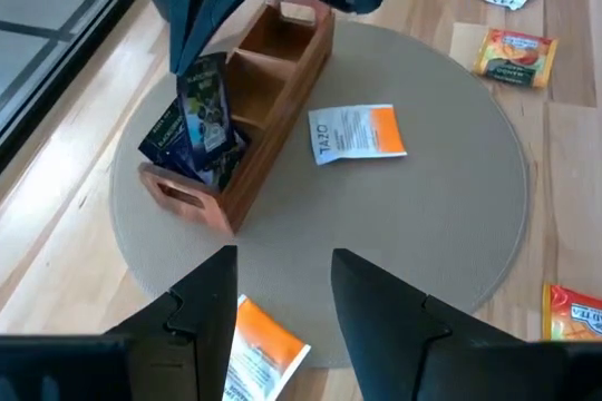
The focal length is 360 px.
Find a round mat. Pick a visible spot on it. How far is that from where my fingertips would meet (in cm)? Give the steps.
Where the fingertips would meet: at (292, 267), depth ≈ 11.0 cm
Round mat: at (435, 212), depth ≈ 29.8 cm
Forward = object depth - fingertip depth = 29.8 - 11.0 = 18.8 cm
Right of the fingertips ≈ 13.6 cm
Down from the fingertips ≈ -1.2 cm
Distance = √(forward² + right² + down²) = √(18.8² + 13.6² + (-1.2)²) = 23.2 cm
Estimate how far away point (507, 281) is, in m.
0.266
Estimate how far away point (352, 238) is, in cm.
29.6
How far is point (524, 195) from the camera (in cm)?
29.6
